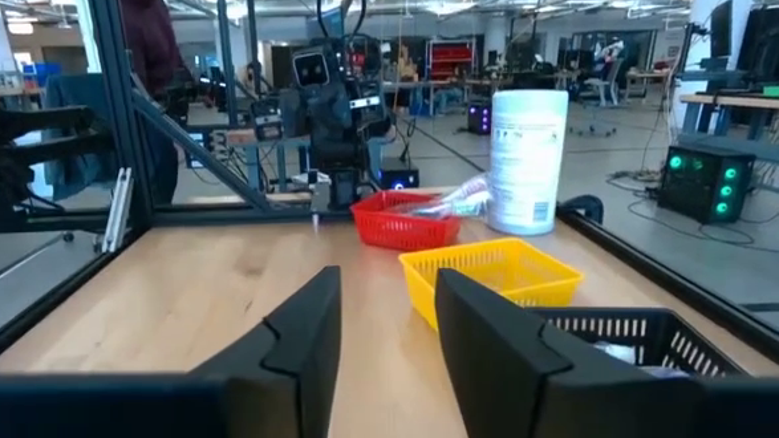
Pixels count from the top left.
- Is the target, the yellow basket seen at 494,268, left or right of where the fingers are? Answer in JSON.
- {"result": "right"}
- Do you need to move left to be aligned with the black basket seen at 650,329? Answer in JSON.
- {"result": false}
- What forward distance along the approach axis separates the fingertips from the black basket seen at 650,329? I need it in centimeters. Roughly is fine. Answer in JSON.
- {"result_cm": 21}
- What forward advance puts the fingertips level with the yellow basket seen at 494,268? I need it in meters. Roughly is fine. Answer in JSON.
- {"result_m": 0.36}
